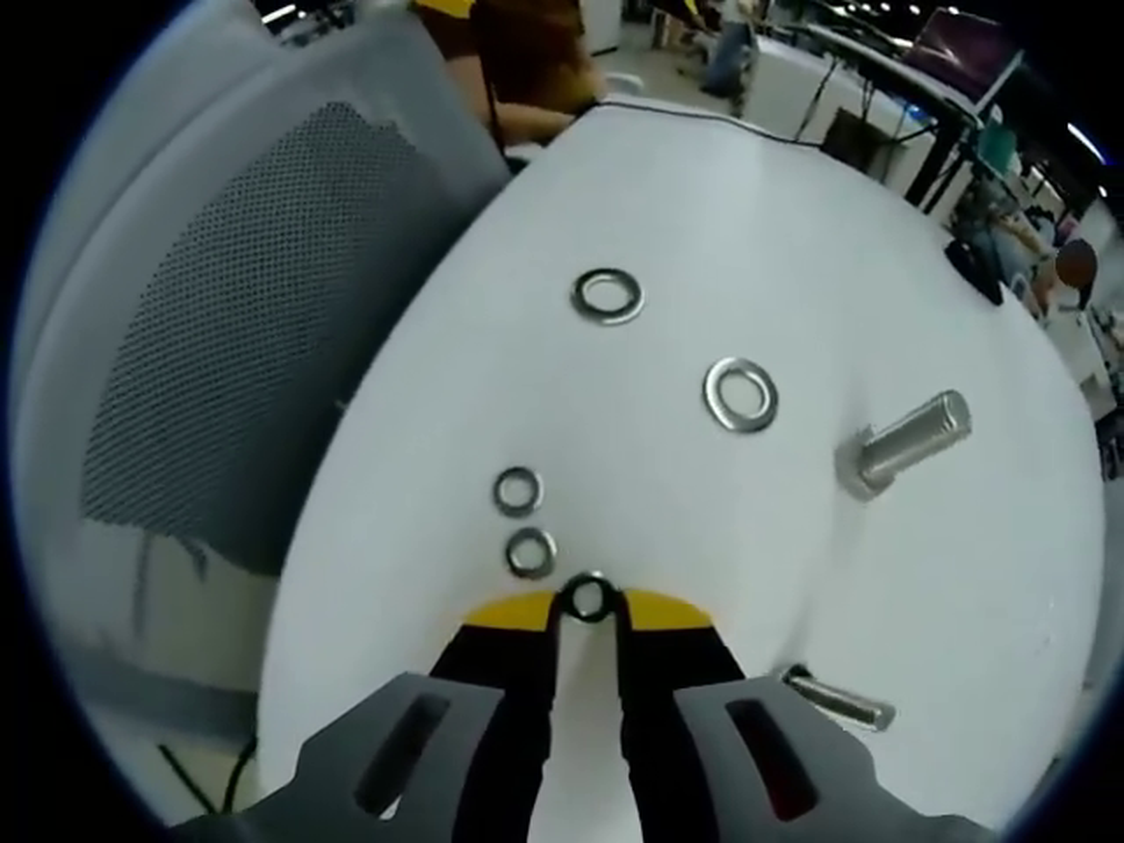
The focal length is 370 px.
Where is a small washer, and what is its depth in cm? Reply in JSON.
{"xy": [529, 534], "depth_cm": 13.2}
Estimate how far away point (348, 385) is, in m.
0.185
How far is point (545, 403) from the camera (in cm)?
15.2
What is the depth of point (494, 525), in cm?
13.3
